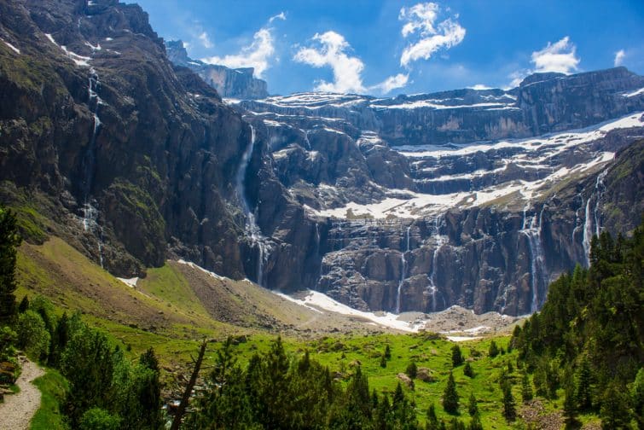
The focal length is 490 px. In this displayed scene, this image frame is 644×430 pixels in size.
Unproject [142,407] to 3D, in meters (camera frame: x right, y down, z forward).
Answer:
(-15.72, 16.80, 43.22)

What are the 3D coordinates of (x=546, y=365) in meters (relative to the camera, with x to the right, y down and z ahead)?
(33.35, 22.38, 73.56)

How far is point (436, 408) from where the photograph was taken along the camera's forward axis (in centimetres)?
7138

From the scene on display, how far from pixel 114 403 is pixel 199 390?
647 inches

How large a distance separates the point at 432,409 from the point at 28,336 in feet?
187

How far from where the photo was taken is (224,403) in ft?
116

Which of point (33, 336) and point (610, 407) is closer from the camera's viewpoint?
point (610, 407)

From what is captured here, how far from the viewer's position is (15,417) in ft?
145

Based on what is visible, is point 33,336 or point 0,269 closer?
point 0,269

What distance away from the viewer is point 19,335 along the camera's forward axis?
69.3m

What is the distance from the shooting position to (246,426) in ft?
117

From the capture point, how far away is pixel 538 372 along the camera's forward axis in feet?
238

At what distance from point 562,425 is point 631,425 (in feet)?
27.3

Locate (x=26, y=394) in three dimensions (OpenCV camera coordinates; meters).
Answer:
(-30.22, 18.33, 50.53)

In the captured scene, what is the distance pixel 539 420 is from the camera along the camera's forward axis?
62875mm

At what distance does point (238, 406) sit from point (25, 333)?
163 feet

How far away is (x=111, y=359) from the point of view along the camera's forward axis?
5134cm

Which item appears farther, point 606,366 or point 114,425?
point 606,366

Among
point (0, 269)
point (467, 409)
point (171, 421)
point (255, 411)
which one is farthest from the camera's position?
point (467, 409)

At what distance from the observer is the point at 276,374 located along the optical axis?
41031 mm

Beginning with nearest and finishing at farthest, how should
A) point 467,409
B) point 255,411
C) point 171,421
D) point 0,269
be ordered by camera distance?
point 255,411
point 0,269
point 171,421
point 467,409

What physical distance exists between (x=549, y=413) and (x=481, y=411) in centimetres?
967

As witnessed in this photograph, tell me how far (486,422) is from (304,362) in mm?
30199
